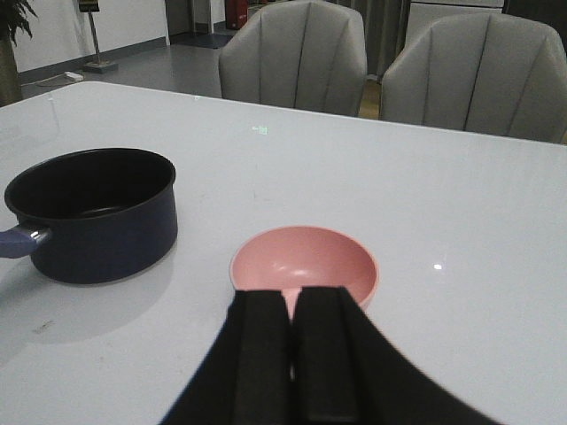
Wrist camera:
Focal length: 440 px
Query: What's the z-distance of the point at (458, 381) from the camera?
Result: 0.364 m
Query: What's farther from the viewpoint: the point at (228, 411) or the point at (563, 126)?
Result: The point at (563, 126)
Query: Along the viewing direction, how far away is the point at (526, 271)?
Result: 0.490 m
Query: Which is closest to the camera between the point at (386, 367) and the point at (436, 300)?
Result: The point at (386, 367)
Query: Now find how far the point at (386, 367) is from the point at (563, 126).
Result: 1.175 m
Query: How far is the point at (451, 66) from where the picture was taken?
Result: 1.190 m
